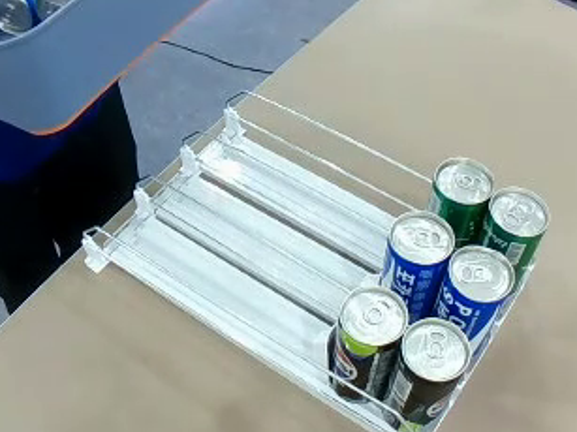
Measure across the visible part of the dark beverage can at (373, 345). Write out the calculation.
True span ≈ 5.2 cm
Endpoints: (331, 333), (398, 353)
Span in the image = sqrt((398 - 331)^2 + (353 - 333)^2) = 70 px
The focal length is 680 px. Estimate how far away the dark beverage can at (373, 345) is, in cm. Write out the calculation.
Depth = focal length * true span / span in the image = 680 * 5.2 / 70 = 50.5 cm
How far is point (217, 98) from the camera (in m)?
2.127
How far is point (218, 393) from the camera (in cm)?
59.9
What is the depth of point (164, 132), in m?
2.050
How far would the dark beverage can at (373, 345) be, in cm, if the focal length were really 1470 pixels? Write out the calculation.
Depth = focal length * true span / span in the image = 1470 * 5.2 / 70 = 109.2 cm
